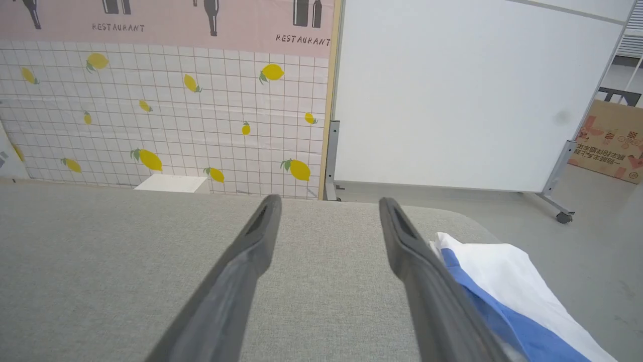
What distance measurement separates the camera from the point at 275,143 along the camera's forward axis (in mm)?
937

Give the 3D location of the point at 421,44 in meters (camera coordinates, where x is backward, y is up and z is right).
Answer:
(-0.913, 0.508, 0.373)

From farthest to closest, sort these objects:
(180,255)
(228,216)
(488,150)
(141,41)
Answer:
(488,150) → (141,41) → (228,216) → (180,255)

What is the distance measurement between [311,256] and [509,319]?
229 millimetres

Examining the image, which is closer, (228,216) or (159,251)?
(159,251)

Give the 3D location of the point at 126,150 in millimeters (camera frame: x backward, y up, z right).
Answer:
(-946, 120, -758)

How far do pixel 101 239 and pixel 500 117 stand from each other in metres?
1.333

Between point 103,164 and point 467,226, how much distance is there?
1272 mm

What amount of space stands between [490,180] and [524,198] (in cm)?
34.5

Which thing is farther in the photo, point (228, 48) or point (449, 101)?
point (449, 101)

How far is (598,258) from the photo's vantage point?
922 millimetres

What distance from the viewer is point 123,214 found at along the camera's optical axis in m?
0.397

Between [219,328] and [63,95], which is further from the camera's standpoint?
[63,95]

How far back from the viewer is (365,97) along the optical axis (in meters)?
0.998

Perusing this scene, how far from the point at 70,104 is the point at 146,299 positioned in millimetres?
1021

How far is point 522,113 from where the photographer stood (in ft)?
3.404

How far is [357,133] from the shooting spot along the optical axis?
41.97 inches

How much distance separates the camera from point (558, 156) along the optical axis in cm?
113.0

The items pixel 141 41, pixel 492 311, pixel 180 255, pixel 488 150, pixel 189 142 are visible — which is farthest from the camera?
pixel 488 150

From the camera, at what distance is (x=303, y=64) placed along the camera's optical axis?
817 mm

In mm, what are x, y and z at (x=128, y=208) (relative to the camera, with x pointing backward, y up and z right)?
(-412, -47, -327)

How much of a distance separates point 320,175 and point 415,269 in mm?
925

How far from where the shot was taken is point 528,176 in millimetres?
1178
